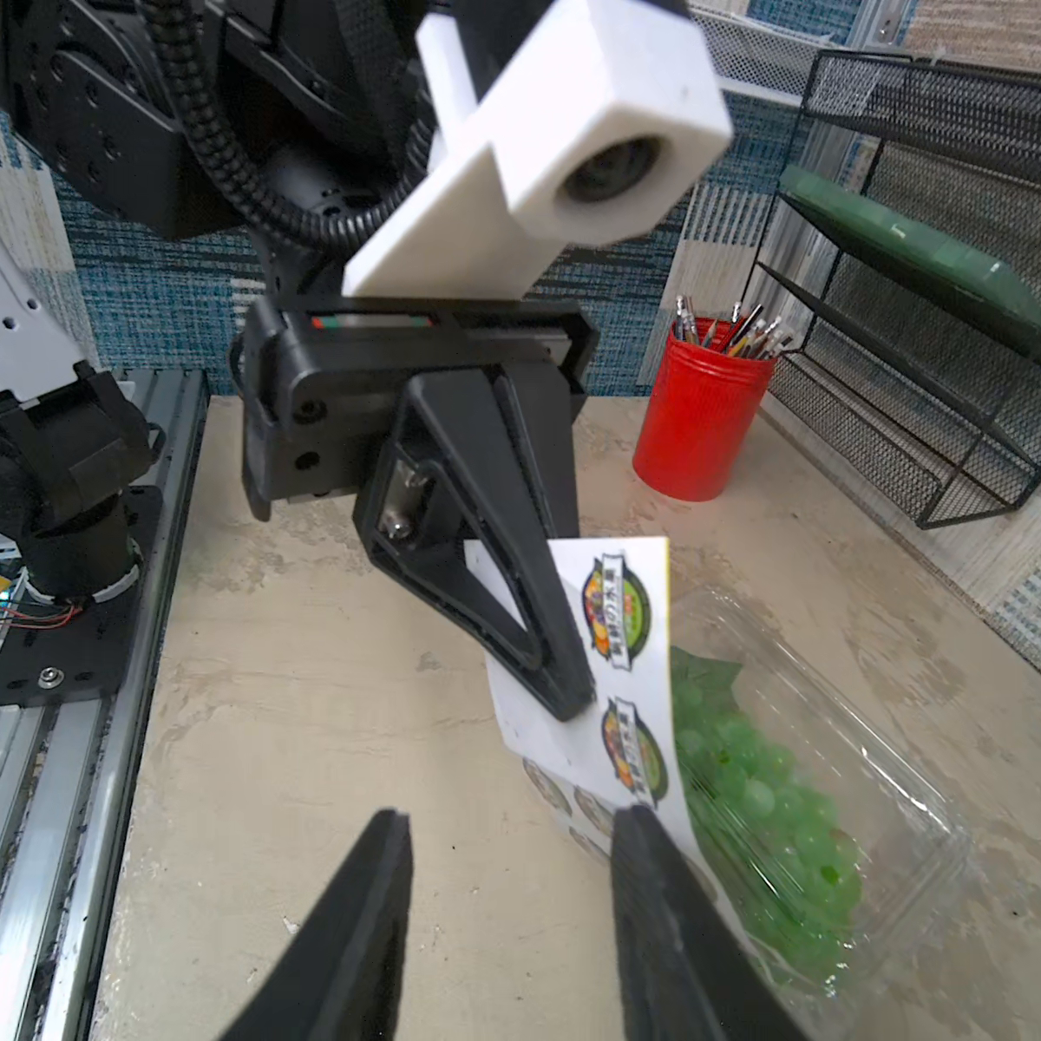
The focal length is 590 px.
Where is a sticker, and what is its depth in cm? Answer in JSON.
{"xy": [618, 616], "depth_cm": 12.5}
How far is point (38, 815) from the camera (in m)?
0.319
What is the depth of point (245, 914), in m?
0.299
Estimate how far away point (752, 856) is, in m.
0.326
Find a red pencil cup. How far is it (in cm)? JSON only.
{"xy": [710, 388], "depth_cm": 57.1}
